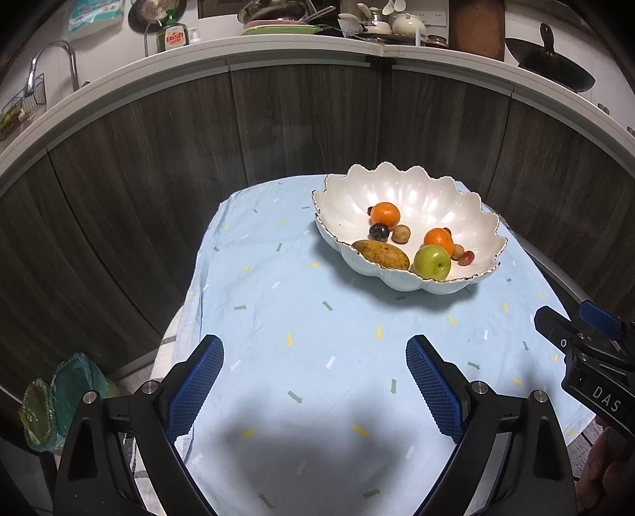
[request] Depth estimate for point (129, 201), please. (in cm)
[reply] About 37.4 cm
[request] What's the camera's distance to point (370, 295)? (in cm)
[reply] About 28.9 cm
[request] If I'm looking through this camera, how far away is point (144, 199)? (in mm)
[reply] About 396 mm
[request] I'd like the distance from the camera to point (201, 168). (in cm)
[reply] About 44.1 cm
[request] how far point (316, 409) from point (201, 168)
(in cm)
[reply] About 48.2 cm
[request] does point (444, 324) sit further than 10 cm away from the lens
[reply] Yes
